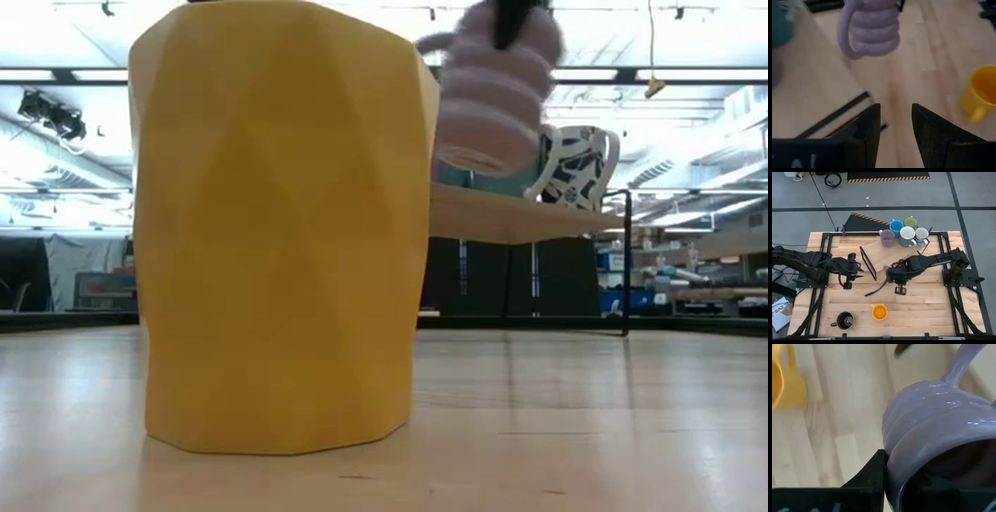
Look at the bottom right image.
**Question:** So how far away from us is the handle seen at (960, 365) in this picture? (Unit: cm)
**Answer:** 13.6cm

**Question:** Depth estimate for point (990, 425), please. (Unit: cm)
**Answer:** 8.0cm

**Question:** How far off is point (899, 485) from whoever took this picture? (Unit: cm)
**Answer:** 8.2cm

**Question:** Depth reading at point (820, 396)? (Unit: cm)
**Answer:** 30.0cm

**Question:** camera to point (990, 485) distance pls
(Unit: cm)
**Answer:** 12.5cm

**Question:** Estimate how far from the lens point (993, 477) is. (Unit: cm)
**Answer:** 12.6cm

